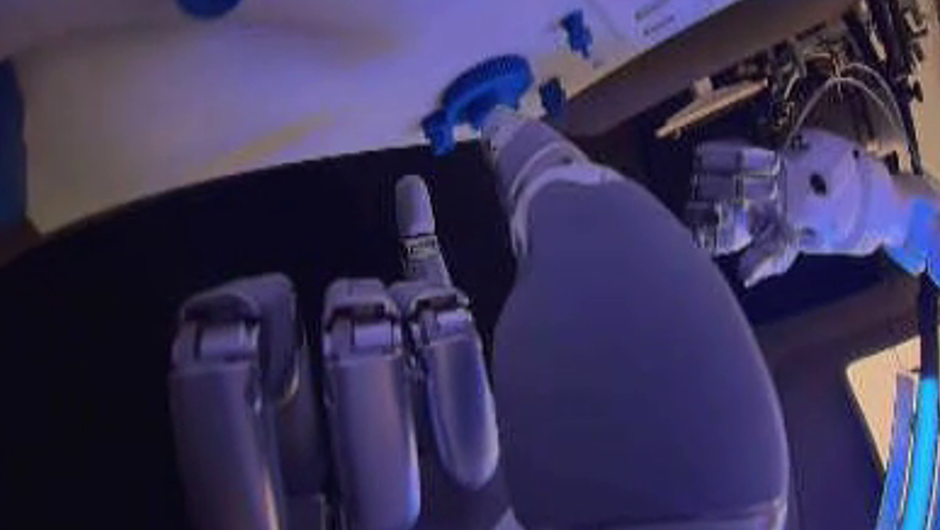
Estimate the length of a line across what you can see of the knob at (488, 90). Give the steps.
Physical size ≈ 7.4 cm
Endpoints: (425, 131), (528, 65)
Size in the image = √((528 - 425)² + (131 - 65)²) = 122 px
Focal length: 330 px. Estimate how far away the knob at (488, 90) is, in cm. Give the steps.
Depth = focal length × physical size / size in the image = 330 × 7.4 / 122 = 20.0 cm
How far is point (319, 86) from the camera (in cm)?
11.8
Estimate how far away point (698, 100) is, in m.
1.263
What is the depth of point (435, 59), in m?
0.147
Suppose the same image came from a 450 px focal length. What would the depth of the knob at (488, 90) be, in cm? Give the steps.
Depth = focal length × physical size / size in the image = 450 × 7.4 / 122 = 27.3 cm
